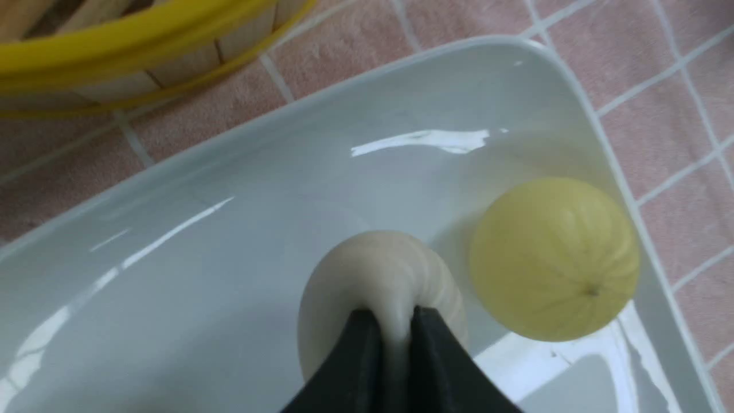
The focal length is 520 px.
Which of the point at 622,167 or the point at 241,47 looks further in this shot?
the point at 622,167

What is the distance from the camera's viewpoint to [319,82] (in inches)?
6.75

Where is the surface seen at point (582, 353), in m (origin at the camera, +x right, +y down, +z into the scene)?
(0.080, 0.053, 0.195)

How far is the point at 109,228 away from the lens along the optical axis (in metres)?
0.148

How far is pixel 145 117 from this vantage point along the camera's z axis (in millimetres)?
159

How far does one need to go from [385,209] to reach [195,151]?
6.3 centimetres

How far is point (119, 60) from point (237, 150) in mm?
53

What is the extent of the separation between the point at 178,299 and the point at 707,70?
221 millimetres

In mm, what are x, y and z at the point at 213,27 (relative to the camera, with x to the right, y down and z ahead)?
(-32, -39, 108)

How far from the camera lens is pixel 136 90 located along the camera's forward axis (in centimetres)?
14.0

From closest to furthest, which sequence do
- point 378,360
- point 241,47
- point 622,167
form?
point 378,360
point 241,47
point 622,167

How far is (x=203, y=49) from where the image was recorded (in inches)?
4.96

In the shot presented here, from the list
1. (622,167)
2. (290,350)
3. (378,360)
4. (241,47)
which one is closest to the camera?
(378,360)

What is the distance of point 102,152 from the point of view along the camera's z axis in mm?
156

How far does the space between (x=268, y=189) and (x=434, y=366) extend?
0.093 meters

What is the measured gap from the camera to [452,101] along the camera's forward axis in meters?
0.170

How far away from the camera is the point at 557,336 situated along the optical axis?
0.157m

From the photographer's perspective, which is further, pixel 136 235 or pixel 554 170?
pixel 554 170

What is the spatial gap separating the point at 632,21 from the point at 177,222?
0.185m

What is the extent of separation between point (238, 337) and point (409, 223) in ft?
0.218

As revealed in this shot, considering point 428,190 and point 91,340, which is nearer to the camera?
point 91,340

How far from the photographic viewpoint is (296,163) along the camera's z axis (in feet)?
0.538

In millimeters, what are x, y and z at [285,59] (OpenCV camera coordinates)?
(-27, -50, 169)
